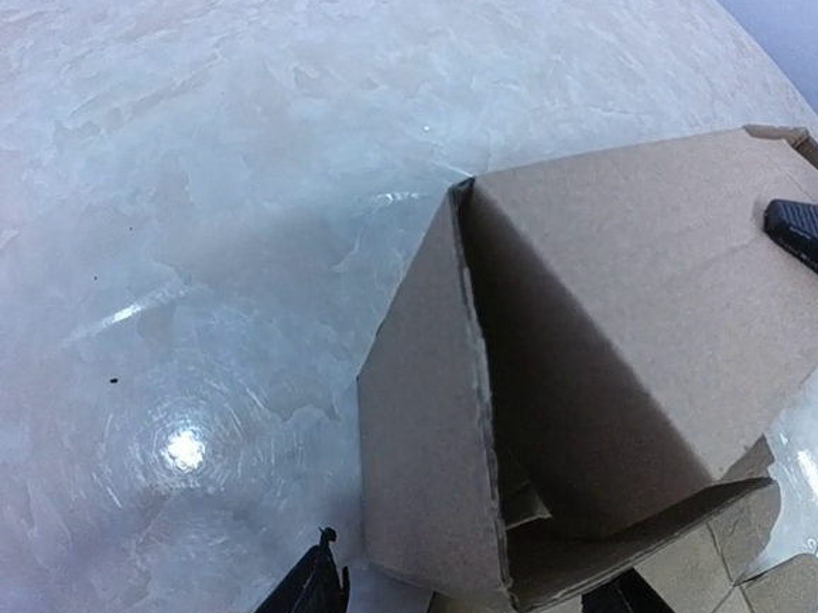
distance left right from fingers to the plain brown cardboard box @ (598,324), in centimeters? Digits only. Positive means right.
1.9
